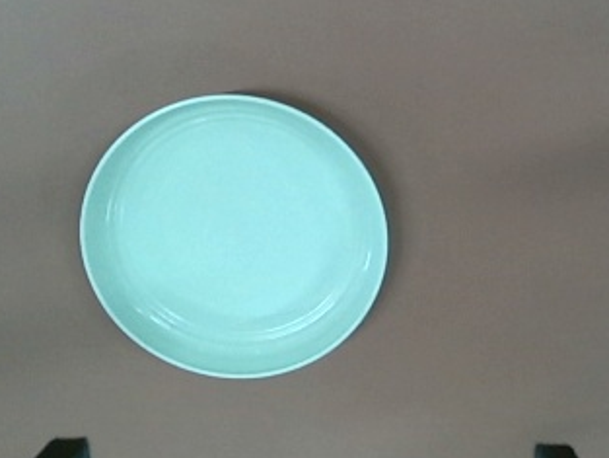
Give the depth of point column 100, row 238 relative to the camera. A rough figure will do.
507 mm.
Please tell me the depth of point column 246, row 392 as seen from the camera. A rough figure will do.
564 mm.
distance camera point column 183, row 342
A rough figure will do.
536 mm.
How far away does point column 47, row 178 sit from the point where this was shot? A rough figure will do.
510 mm.
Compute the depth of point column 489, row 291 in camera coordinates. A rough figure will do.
520 mm.
